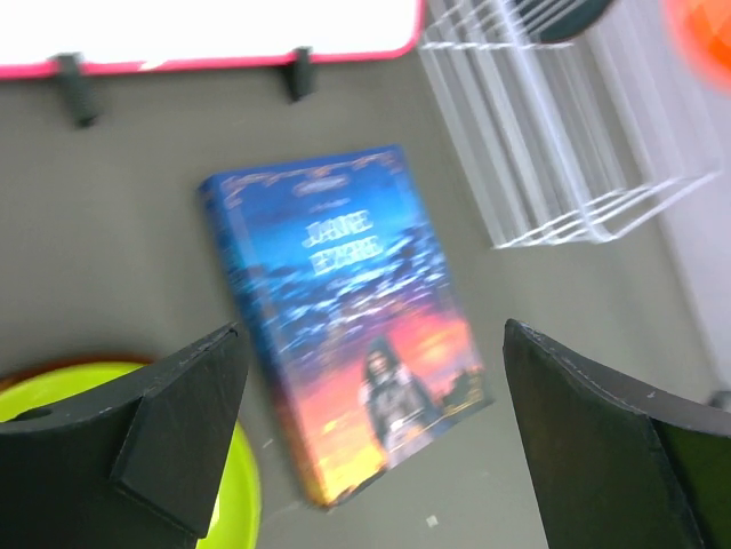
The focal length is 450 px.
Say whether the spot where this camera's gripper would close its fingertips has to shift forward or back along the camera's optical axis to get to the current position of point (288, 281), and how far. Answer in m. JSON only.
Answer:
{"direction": "forward", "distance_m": 0.125}

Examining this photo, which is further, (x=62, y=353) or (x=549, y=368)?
(x=62, y=353)

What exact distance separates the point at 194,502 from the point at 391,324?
0.695 ft

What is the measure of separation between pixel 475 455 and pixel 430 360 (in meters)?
0.10

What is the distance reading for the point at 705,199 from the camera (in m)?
0.65

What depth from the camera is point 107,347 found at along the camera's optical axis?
23.6 centimetres

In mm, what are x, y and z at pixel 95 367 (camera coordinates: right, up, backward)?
(-131, -44, -210)

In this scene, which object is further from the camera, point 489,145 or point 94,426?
point 489,145

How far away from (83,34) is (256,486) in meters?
0.26

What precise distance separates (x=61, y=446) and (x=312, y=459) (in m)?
0.21

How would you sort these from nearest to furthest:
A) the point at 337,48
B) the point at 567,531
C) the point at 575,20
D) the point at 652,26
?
1. the point at 567,531
2. the point at 337,48
3. the point at 575,20
4. the point at 652,26

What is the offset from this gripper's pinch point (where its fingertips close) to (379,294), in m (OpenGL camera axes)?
(0.005, 0.006, -0.160)

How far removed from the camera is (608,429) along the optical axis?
3.15 inches

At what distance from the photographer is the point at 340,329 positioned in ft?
0.94

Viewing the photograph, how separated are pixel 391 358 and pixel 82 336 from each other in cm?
18.1

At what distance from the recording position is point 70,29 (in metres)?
0.22

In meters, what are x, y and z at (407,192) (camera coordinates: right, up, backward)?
(0.027, 0.063, -0.339)

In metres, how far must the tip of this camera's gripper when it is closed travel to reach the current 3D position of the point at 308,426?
0.14

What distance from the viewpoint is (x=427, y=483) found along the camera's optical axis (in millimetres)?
329

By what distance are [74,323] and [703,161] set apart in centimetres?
78.4

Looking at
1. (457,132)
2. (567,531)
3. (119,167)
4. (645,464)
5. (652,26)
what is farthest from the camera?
(652,26)

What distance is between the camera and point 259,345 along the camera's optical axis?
27.0 centimetres

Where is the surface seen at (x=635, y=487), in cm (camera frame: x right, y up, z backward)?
(4.3, -3.5, -7.2)

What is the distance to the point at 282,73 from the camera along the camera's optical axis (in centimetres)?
33.2

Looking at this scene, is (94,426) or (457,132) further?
(457,132)

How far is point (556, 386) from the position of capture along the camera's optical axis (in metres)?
0.10

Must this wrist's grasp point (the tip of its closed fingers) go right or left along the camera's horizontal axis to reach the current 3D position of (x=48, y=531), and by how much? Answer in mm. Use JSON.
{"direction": "left", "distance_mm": 48}
